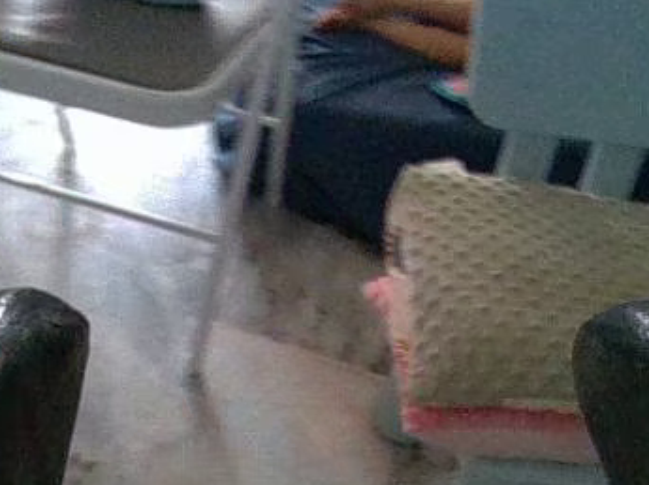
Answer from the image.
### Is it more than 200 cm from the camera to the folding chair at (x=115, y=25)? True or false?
False

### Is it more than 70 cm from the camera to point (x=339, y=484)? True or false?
True

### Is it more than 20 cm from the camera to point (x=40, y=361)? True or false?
False

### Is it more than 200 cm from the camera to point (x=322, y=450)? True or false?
False

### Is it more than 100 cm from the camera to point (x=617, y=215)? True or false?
False

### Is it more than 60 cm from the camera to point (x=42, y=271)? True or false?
True

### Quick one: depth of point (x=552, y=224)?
71.7 cm

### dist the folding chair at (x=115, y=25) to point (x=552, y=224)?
54.5 cm

